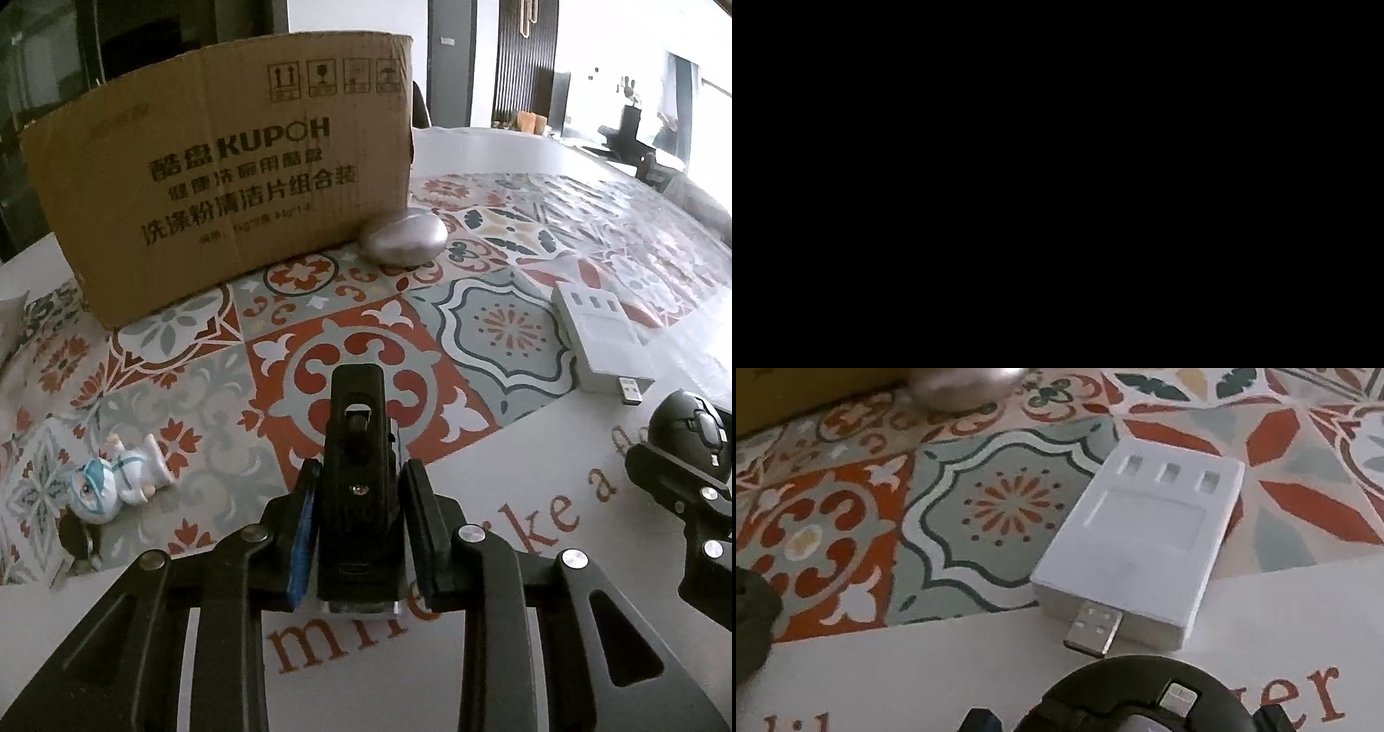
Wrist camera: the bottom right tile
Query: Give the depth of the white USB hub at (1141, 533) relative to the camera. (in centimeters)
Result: Depth: 15.5 centimeters.
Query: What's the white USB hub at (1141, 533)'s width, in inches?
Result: That'd be about 1.9 inches.
